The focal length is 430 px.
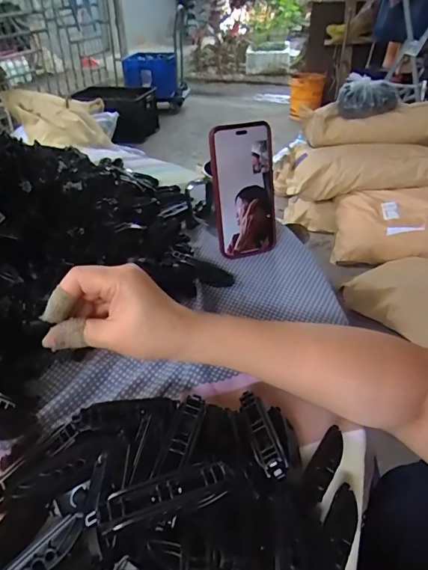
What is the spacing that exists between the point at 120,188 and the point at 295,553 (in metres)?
0.444

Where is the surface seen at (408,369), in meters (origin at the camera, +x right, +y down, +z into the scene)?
(0.152, 0.066, 0.333)

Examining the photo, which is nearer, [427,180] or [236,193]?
[236,193]

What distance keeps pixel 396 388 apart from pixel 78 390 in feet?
0.869

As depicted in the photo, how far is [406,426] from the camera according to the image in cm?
34.0

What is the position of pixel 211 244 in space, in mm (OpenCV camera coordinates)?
(-3, -53, 568)

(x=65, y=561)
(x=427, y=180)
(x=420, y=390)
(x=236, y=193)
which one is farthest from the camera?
(x=427, y=180)

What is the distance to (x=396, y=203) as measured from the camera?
1.913 meters

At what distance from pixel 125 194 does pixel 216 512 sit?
403mm

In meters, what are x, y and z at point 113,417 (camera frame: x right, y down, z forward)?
(-0.072, 0.095, 0.306)

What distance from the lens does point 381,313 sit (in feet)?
5.147

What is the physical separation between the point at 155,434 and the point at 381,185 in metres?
1.903

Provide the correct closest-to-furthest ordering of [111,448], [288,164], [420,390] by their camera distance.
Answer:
[111,448] → [420,390] → [288,164]

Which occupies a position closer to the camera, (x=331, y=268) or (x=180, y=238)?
(x=180, y=238)

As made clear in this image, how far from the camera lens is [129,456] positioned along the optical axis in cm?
28.2

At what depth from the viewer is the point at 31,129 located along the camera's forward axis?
2307mm

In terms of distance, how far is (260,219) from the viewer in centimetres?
54.1

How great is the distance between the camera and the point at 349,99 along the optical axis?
6.563 feet

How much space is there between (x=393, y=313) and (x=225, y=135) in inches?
50.01

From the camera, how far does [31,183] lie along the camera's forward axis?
1.485 feet

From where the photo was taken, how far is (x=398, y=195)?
1.901 metres

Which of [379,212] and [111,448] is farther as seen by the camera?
[379,212]
